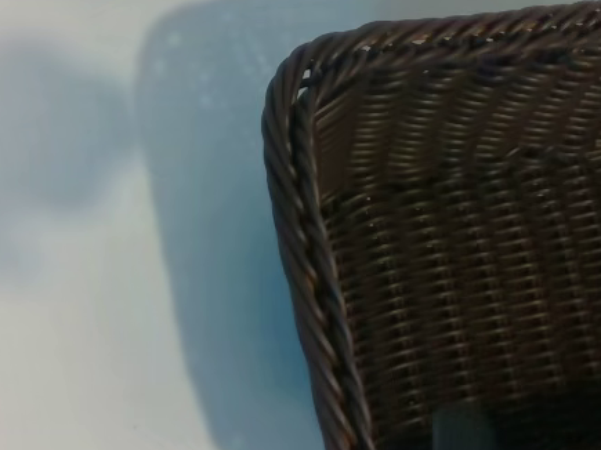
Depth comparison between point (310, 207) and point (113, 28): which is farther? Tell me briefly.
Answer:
Point (113, 28), by depth.
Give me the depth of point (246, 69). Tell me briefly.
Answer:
0.275m or so.
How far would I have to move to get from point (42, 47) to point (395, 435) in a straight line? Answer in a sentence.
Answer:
My estimate is 0.189m.
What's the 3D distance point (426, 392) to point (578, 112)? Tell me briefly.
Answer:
Looks like 0.121m.
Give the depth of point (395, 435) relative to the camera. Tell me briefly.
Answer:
Estimated at 0.265m.
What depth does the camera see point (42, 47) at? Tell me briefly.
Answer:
0.259m.
